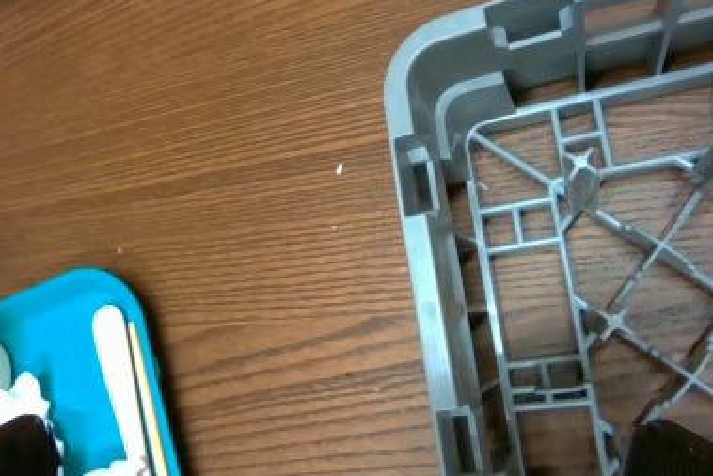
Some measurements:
The teal tray at column 38, row 322 sideways from the fingers: how far? Left: 19.9 centimeters
Along the gripper's pointing direction, would the teal tray at column 38, row 322 lie beyond a 11 centimeters advance? Return a boolean. True
